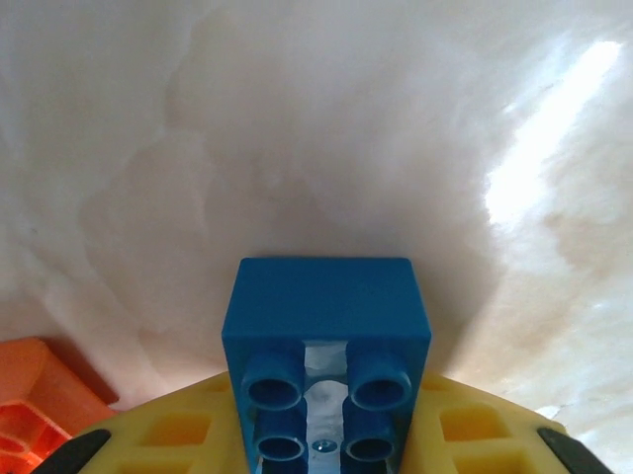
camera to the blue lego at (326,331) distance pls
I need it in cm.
5.9 cm

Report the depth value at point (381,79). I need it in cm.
5.4 cm

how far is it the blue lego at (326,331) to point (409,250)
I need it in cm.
2.3 cm

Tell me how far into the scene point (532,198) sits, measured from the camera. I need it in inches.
2.5 in

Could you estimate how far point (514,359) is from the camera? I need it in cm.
8.6 cm

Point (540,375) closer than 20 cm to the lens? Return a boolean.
true

